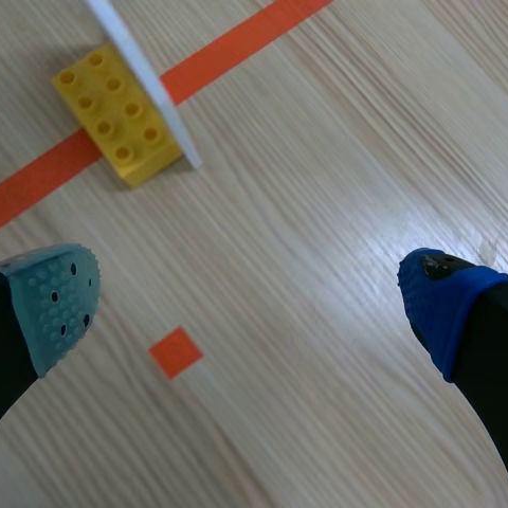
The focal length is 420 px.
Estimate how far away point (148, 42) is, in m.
0.24
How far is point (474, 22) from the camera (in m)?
0.27
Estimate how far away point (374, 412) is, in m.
0.21
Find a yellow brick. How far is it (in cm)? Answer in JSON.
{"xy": [104, 94], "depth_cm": 20.5}
